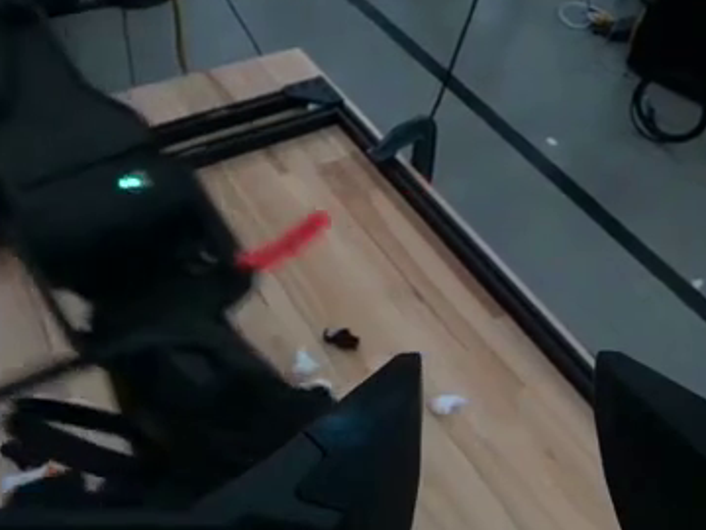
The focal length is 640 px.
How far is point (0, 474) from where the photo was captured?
0.540 m

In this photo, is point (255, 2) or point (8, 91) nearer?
point (8, 91)

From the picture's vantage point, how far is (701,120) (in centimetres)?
221.7

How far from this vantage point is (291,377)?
1.962 ft

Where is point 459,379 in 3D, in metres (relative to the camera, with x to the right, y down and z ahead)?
(0.102, 0.108, 0.597)

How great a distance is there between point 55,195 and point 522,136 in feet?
6.986

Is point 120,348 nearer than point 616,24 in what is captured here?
Yes

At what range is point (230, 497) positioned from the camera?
6.3 cm

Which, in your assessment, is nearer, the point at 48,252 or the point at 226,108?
the point at 48,252

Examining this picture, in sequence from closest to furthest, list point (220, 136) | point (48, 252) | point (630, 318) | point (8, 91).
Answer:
point (48, 252) < point (8, 91) < point (220, 136) < point (630, 318)

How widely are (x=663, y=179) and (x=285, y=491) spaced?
7.621ft

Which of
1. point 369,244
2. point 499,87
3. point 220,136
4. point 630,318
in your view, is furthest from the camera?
point 499,87

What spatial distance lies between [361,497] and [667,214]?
2.184m

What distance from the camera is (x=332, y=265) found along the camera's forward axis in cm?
68.9

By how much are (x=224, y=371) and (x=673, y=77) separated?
8.449 feet

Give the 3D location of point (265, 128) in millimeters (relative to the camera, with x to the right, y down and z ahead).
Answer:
(-105, -170, 820)

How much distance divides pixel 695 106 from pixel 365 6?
145.1 centimetres

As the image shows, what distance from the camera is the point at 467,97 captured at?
7.837 ft

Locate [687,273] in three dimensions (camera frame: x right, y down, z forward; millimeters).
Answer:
(1009, 26, 1809)

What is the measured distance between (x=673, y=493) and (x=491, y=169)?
2.110 m

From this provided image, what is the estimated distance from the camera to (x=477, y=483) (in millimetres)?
531

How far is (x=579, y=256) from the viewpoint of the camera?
1.857 meters

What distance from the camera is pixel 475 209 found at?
6.507 feet
